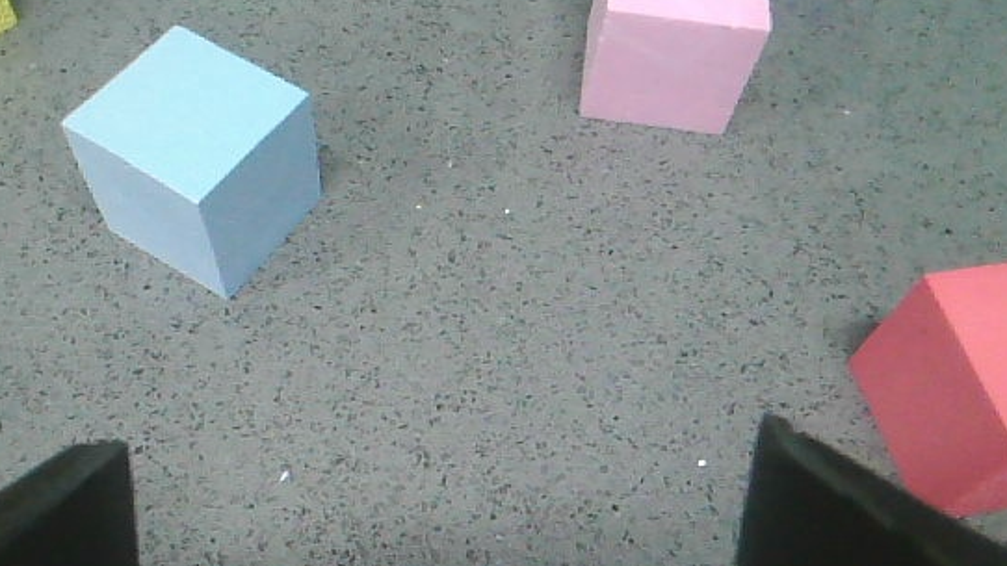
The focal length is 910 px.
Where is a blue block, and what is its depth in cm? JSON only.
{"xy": [196, 145], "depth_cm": 30.3}
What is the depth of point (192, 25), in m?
0.42
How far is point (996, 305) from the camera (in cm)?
28.1
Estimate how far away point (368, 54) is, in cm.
41.3
